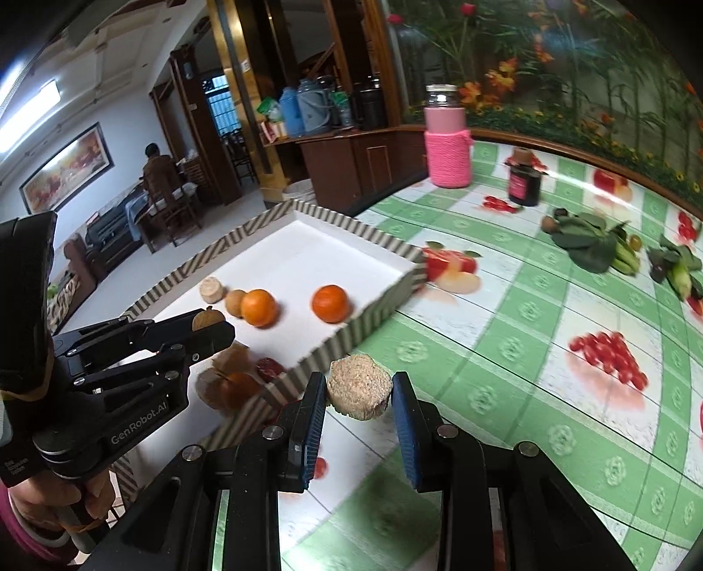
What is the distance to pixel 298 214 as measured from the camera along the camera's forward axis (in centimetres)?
35.9

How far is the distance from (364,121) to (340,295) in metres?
1.381

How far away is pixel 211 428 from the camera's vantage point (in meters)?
0.180

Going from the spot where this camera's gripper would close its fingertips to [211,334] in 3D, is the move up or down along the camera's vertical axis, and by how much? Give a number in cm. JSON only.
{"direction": "up", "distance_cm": 2.3}

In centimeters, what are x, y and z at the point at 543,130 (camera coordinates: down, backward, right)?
(-79.0, -75.2, 82.3)

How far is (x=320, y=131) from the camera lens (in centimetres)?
129.4

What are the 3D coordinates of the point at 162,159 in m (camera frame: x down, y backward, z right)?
(-1.668, -2.045, -2.079)

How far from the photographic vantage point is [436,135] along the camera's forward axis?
358mm

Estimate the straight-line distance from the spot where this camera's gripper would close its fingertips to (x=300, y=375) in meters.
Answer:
0.067

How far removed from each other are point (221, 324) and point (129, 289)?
10.128ft

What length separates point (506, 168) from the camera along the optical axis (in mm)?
436

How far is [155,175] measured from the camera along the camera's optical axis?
6.685 ft

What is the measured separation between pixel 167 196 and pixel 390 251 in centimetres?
315.2

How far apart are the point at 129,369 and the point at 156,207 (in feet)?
10.642

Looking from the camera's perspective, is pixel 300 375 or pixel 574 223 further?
pixel 574 223

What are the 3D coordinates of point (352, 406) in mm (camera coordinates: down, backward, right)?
(40, -112, -1)

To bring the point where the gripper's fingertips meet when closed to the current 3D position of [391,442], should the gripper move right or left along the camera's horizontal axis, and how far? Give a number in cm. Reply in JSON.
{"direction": "right", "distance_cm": 2.3}

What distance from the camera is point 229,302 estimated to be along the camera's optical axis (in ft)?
0.813

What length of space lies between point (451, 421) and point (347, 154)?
4.770ft

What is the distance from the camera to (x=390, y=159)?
129.6 cm

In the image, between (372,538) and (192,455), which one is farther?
(372,538)

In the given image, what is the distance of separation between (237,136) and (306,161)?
115.24 inches

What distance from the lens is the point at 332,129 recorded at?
1.312m

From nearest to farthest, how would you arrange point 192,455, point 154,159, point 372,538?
point 192,455
point 372,538
point 154,159

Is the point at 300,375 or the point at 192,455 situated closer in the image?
the point at 192,455

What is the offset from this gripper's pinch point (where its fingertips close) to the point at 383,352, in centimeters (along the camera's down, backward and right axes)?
(-0.5, -8.3, 2.2)

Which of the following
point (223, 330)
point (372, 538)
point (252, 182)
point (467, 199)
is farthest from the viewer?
point (252, 182)
